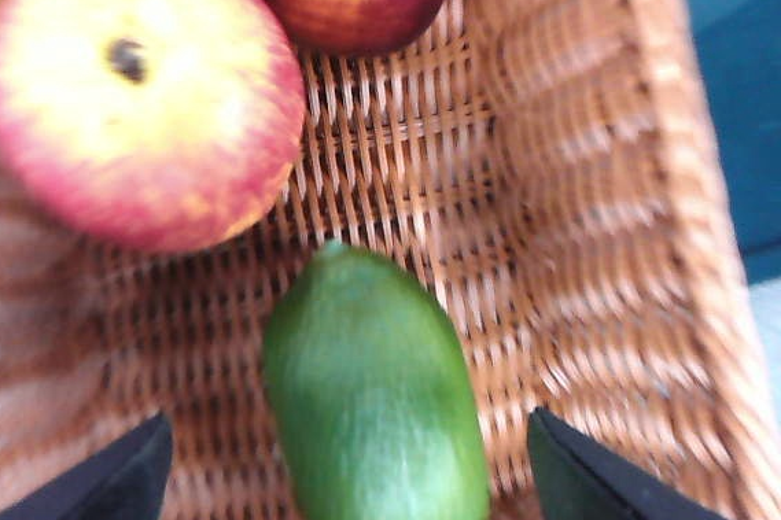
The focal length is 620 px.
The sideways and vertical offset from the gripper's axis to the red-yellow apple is 43 millimeters to the left and 62 millimeters up.
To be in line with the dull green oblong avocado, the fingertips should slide 5 millimeters to the right.
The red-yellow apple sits 124 millimeters from the camera.
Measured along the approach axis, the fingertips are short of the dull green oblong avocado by 13 millimeters.
